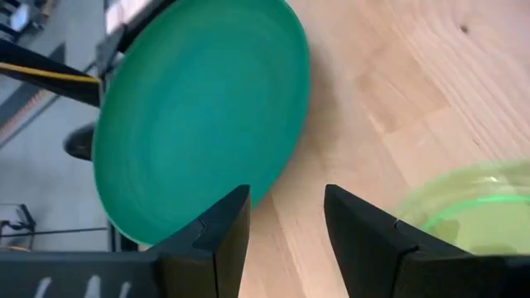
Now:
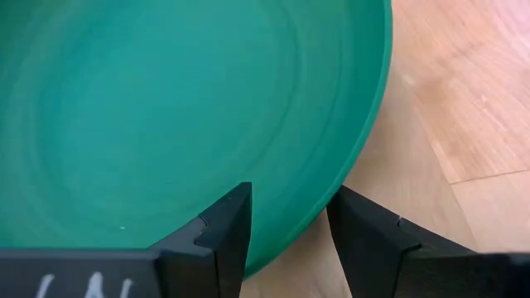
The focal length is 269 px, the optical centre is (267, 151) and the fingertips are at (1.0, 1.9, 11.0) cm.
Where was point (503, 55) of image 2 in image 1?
[400, 50]
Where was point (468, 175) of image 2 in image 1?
[389, 130]
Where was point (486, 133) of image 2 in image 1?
[395, 102]
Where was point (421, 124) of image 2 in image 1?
[361, 105]
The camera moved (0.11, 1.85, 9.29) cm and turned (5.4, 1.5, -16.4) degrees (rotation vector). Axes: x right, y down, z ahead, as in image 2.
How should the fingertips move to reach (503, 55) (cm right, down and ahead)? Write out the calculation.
Same point in image 1: (400, 50)
Lens distortion: small
Without the rotation = (400, 50) rotated by (-5.4, -1.5, 16.4) degrees = (407, 117)
Parallax in x = 407 - 503 = -96 px
Pixels from centre = 407 - 267 = 140 px
Depth = (focal length * move right - pixels from centre * move ahead) / parallax = (269 * 0.11 - 140 * 9.29) / (-96) = (29.59 - 1300.6) / (-96) = -1271.01 / (-96) = 13.2 cm
Right of the camera ≈ 11.8 cm
Down from the camera ≈ -4.8 cm
Offset = (right, down, depth) - fingertips = (11.8, -4.8, 13.2) - (1.0, 1.9, 11.0) = (10.8, -6.7, 2.2) cm
If I closed now, would that point be between the fingertips? no
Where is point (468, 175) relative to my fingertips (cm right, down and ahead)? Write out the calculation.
Same point in image 1: (389, 130)
Lens distortion: small
Without the rotation = (389, 130) rotated by (-5.4, -1.5, 16.4) degrees = (378, 189)
Parallax in x = 378 - 468 = -90 px
Pixels from centre = 378 - 267 = 111 px
Depth = (focal length * move right - pixels from centre * move ahead) / parallax = (269 * 0.11 - 111 * 9.29) / (-90) = (29.59 - 1031.19) / (-90) = -1001.6 / (-90) = 11.1 cm
Right of the camera = (x - centre x) * depth / focal length = (468 - 267) * 11.1 / 269 = 8.3 cm
Down from the camera = (y - centre y) * depth / focal length = (175 - 151) * 11.1 / 269 = 1.0 cm
Offset = (right, down, depth) - fingertips = (8.3, 1.0, 11.1) - (1.0, 1.9, 11.0) = (7.3, -0.9, 0.1) cm
If I closed now, would that point be between the fingertips? no
